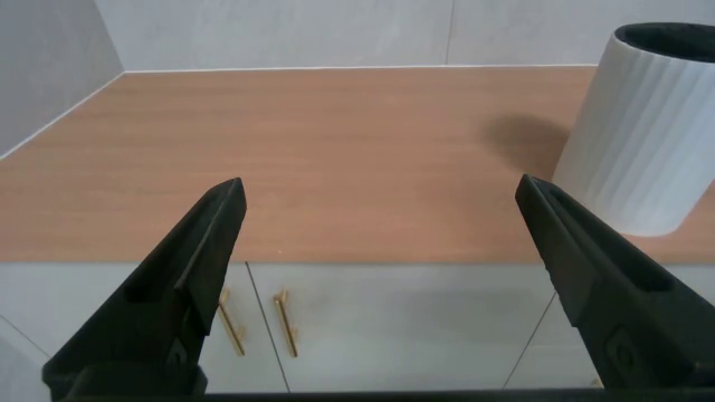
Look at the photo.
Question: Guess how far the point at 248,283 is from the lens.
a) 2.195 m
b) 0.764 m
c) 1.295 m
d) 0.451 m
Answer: d) 0.451 m

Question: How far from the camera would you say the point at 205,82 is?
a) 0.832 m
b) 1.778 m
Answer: a) 0.832 m

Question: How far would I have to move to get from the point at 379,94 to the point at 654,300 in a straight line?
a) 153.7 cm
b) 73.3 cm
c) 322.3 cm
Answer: b) 73.3 cm

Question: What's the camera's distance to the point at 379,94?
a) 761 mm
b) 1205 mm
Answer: a) 761 mm

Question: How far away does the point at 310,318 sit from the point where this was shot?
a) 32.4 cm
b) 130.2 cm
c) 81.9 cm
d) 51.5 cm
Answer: d) 51.5 cm

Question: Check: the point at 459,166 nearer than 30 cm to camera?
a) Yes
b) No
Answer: b) No

